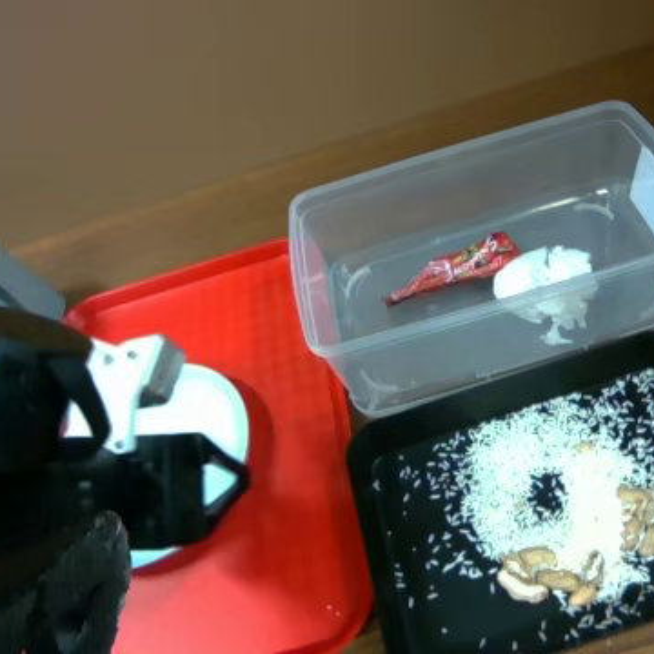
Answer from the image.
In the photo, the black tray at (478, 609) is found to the right of the gripper.
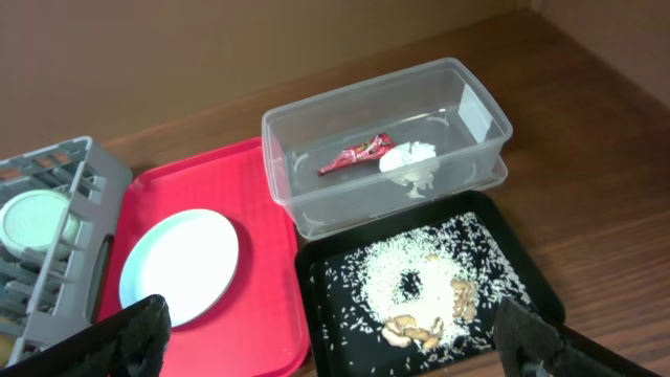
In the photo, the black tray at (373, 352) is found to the right of the gripper.
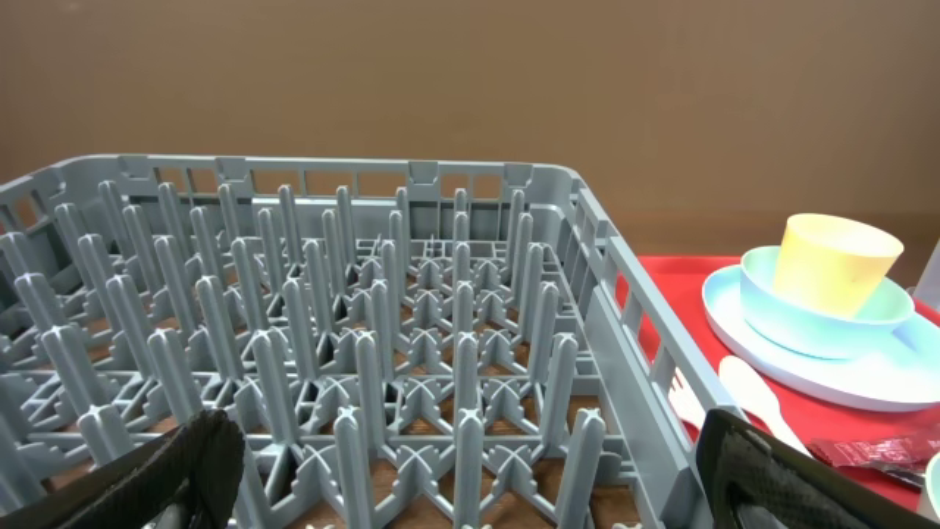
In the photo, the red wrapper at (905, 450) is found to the right of the gripper.
